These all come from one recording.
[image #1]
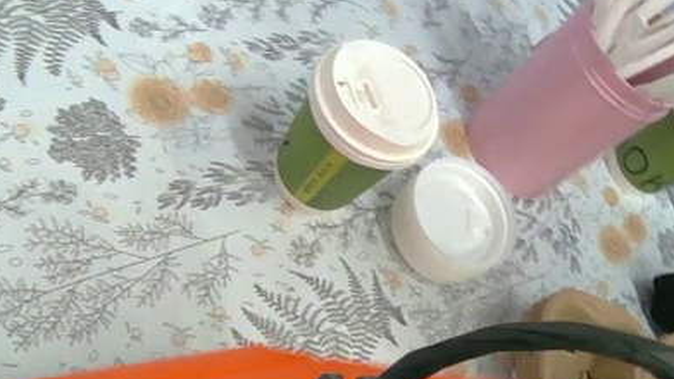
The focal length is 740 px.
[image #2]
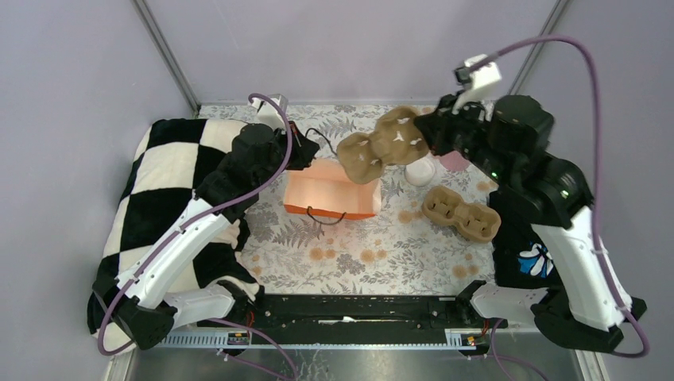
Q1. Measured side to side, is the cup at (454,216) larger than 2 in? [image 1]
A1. Yes

